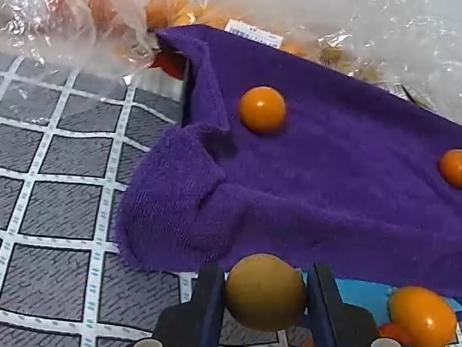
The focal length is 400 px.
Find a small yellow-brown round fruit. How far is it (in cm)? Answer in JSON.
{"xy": [265, 293], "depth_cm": 10.9}
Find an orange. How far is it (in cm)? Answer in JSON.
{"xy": [418, 311], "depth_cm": 18.4}
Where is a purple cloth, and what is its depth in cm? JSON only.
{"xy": [343, 189], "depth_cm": 27.2}
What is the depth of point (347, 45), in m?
0.432
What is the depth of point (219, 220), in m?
0.165
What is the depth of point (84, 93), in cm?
23.5
